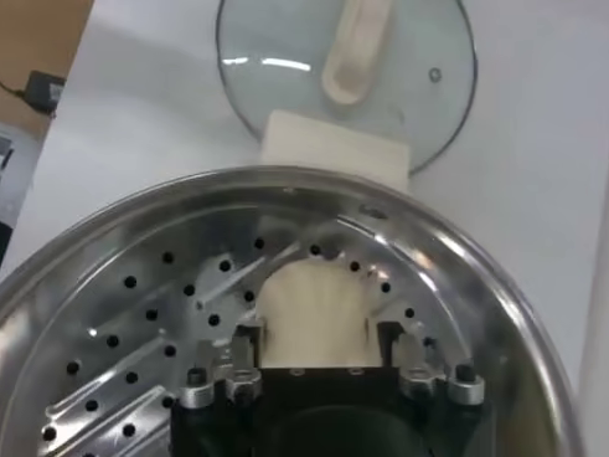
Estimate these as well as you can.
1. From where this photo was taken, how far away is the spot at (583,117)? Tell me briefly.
Close to 48.8cm.
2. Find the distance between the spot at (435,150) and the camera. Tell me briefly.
Approximately 43.9cm.
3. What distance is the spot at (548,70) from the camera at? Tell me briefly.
48.6cm, roughly.
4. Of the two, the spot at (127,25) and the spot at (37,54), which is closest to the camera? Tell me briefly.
The spot at (127,25) sits closer.
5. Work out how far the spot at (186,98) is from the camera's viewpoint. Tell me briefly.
Its depth is about 40.6cm.
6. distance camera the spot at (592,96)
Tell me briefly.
It's 49.4cm away.
